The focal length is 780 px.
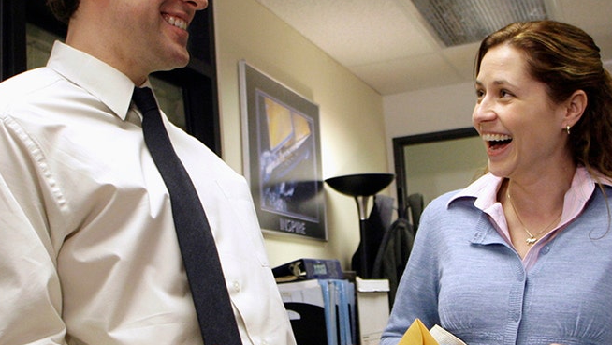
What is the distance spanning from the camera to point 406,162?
6.30 meters

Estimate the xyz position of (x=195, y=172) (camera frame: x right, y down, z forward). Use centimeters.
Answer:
(-16, 0, 116)

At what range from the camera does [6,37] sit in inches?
95.3

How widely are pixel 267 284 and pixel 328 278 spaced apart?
216 centimetres

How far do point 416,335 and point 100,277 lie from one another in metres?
0.45

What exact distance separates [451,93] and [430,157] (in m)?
0.92

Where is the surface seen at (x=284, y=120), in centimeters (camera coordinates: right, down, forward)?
(-11, -26, 394)

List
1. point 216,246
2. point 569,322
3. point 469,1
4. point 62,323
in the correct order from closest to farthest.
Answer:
1. point 62,323
2. point 216,246
3. point 569,322
4. point 469,1

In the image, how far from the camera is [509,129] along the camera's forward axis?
147cm

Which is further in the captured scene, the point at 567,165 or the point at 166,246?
the point at 567,165

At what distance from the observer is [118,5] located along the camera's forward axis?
1154 mm

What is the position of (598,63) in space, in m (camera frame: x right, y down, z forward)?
(0.57, -0.21, 1.53)

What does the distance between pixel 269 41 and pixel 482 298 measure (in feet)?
9.26

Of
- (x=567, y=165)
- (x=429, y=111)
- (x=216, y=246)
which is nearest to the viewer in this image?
(x=216, y=246)

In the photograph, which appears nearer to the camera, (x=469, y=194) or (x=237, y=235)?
(x=237, y=235)

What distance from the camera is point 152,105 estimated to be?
115 cm

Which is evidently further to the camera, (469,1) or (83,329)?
(469,1)

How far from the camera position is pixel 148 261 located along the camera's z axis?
956 mm

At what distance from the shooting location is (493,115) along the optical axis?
58.1 inches

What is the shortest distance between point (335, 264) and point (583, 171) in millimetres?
2007

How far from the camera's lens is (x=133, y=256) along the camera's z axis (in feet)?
3.07

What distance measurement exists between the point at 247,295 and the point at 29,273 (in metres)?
0.30

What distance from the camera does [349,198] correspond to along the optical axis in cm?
486
